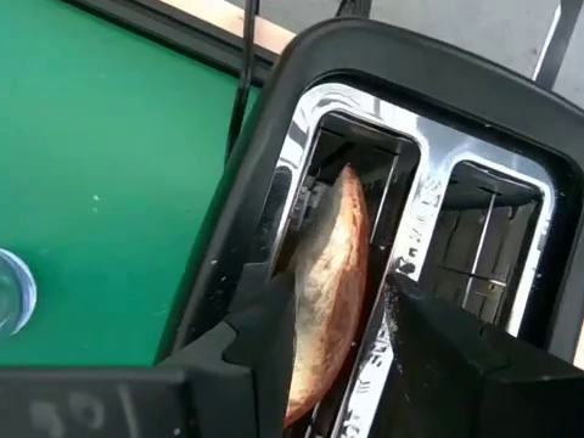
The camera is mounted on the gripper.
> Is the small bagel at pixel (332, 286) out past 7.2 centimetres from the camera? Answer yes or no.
yes
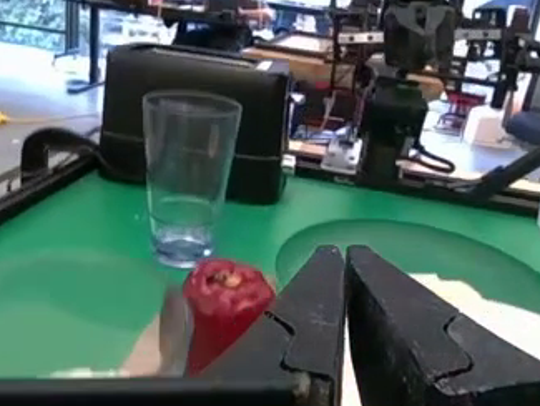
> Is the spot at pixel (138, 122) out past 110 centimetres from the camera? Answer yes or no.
no
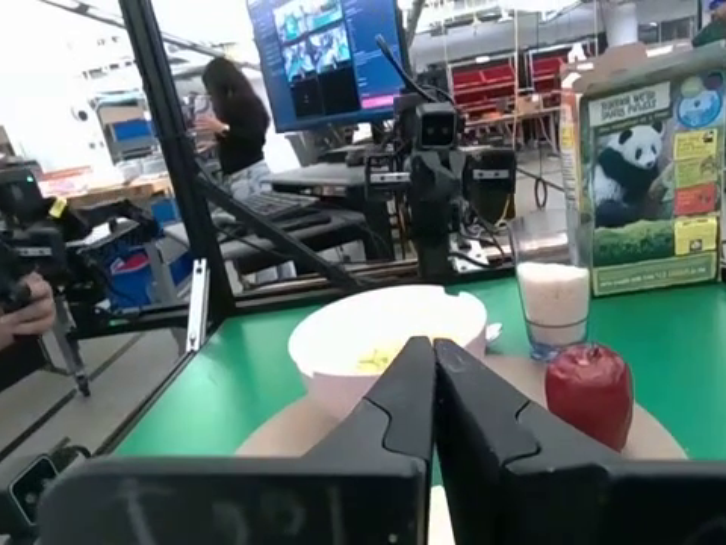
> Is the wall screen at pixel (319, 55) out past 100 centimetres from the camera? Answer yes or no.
yes
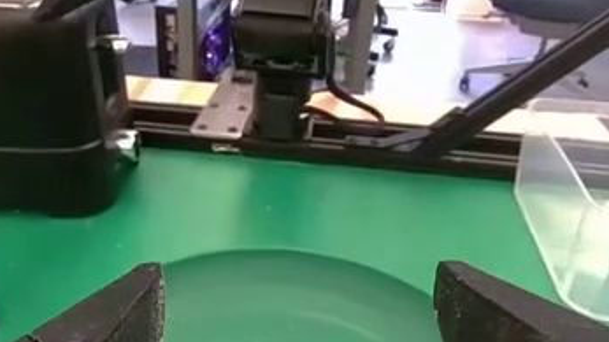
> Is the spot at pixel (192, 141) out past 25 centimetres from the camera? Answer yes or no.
yes
